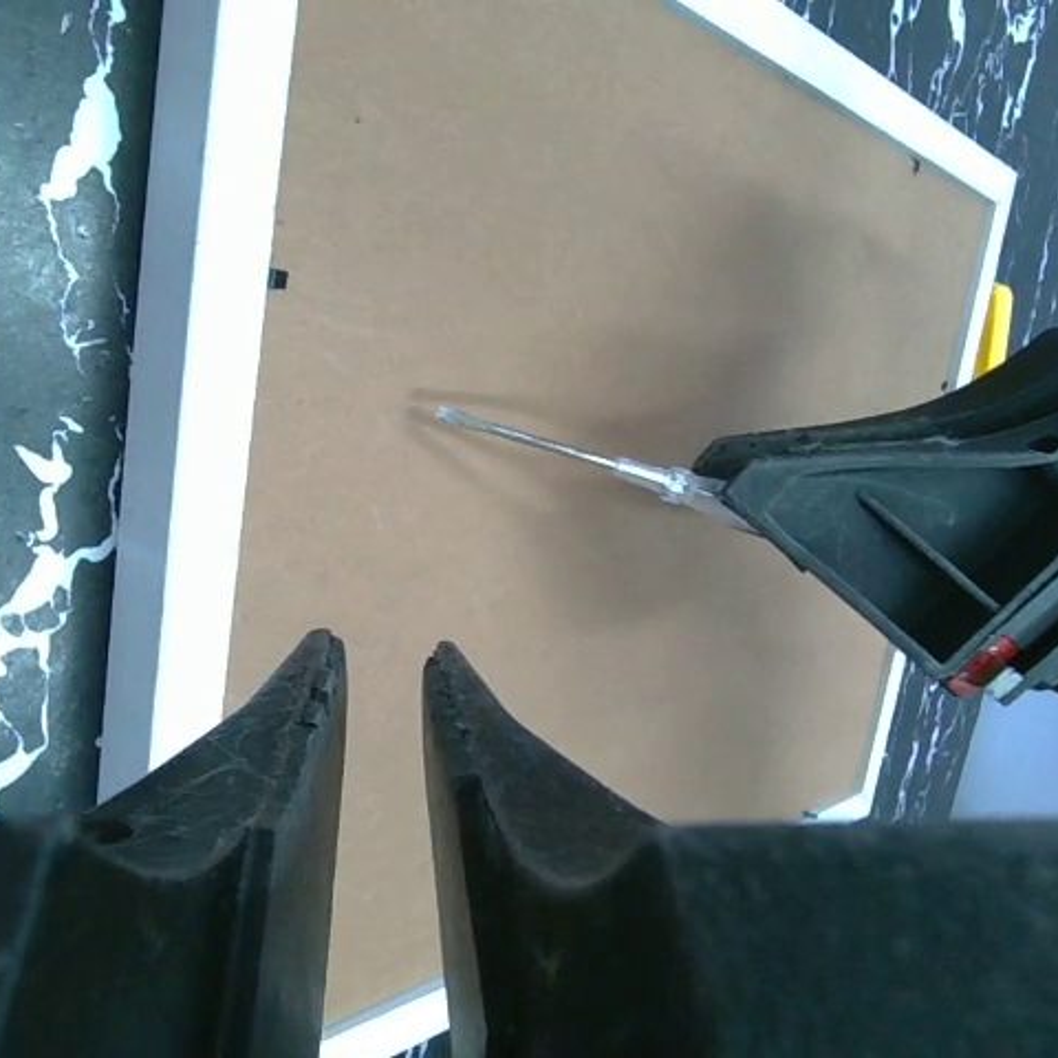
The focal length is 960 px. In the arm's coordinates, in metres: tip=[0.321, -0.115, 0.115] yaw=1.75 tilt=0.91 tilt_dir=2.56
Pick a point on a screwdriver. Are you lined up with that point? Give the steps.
Screwdriver: at (688, 490)
Where the gripper would land if it went straight down: (133, 542)
Offset right in the image ≈ 0.136 m
Offset up in the image ≈ 0.002 m
Image right, in the arm's axes = (cos(yaw), sin(yaw)) = (cos(1.75), sin(1.75)) = (-0.178, 0.984)
Image up, in the arm's axes = (-sin(yaw), cos(yaw)) = (-0.984, -0.178)
Move = offset right · image right + offset up · image up = 0.136 · (-0.178, 0.984) + 0.002 · (-0.984, -0.178) = (-0.026, 0.133) m
New position = tip + move = (0.321, -0.115) + (-0.026, 0.133) = (0.295, 0.018) m
Distance to move = √((-0.026)² + 0.133²) = 0.136 m
Lined up (within 0.02 m)? 0.136 ≥ 0.02, so no
